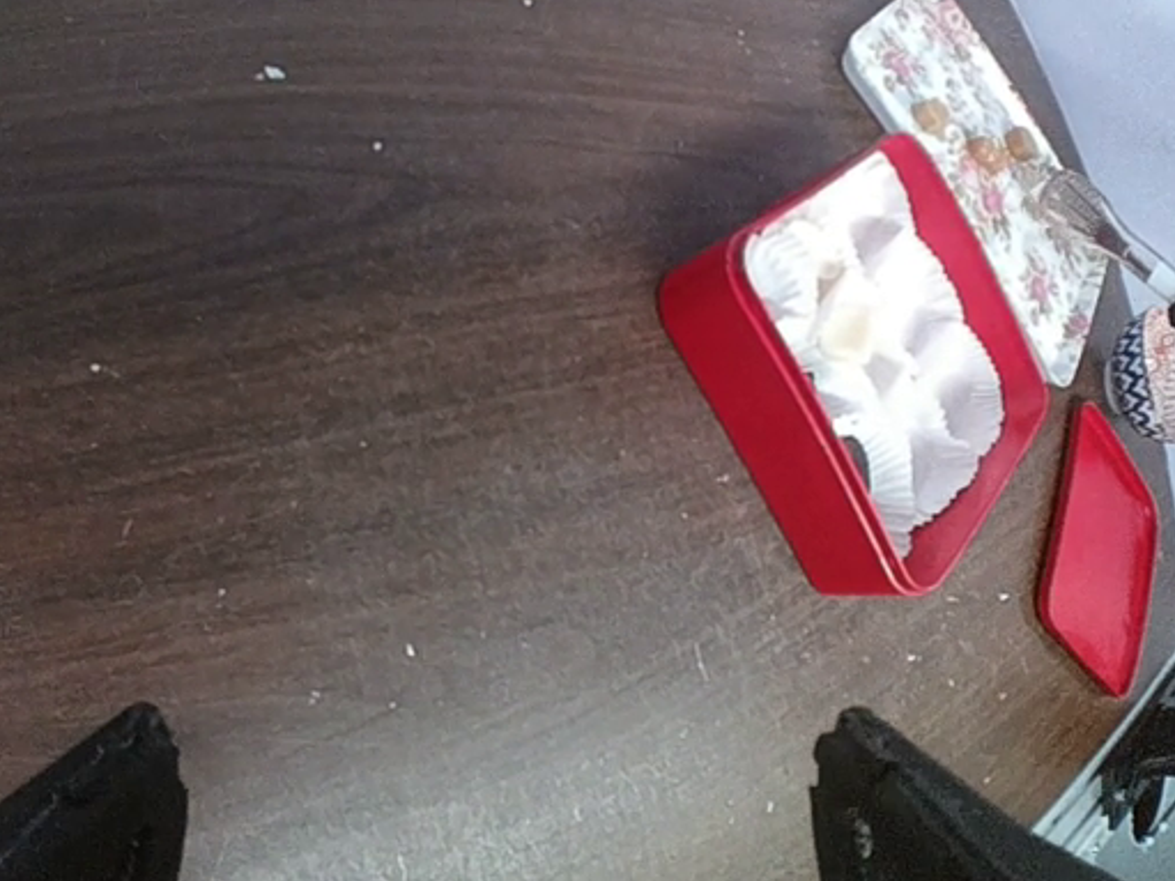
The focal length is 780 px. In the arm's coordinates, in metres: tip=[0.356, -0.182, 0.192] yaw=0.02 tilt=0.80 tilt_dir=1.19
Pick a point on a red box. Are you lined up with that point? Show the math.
Red box: pixel (755, 385)
Where the gripper would land, going straight down: (309, 651)
Offset right in the image: about 0.171 m
Offset up in the image: about 0.105 m
Image right, in the arm's axes = (cos(yaw), sin(yaw)) = (cos(0.02), sin(0.02)) = (1.000, 0.020)
Image up, in the arm's axes = (-sin(yaw), cos(yaw)) = (-0.020, 1.000)
Move = offset right * image right + offset up * image up = 0.171 * (1.000, 0.020) + 0.105 * (-0.020, 1.000) = (0.169, 0.108) m
Goal = tip + move = (0.356, -0.182) + (0.169, 0.108) = (0.525, -0.074) m
Distance to move = sqrt(0.169^2 + 0.108^2) = 0.201 m
Lined up (within 0.02 m)? 0.201 >= 0.02, so no
